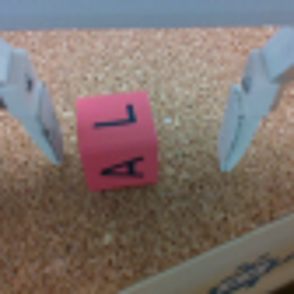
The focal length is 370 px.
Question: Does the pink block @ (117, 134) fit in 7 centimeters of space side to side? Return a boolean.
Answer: True

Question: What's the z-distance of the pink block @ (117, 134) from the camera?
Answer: 16.5 centimeters.

